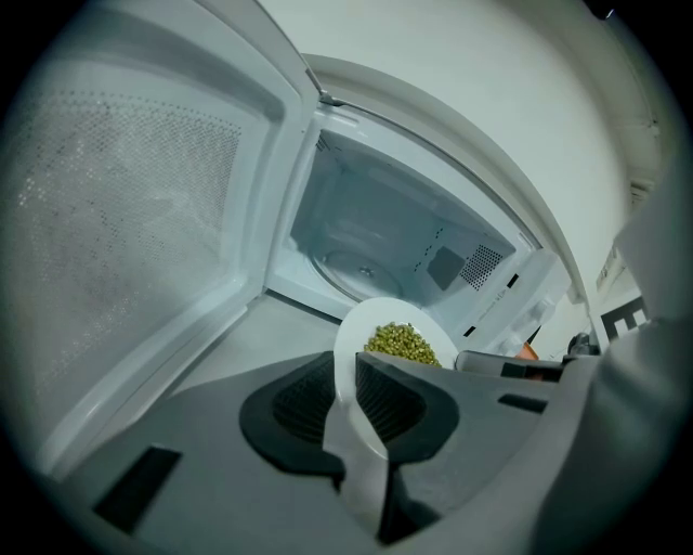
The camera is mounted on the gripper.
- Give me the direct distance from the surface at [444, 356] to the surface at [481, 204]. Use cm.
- 17.2 cm
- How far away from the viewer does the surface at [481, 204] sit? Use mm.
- 141 mm
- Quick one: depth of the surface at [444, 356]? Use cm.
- 15.1 cm
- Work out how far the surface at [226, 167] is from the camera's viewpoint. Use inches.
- 3.3 in
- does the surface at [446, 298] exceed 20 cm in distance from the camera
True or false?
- True
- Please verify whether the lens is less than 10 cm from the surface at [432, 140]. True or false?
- False
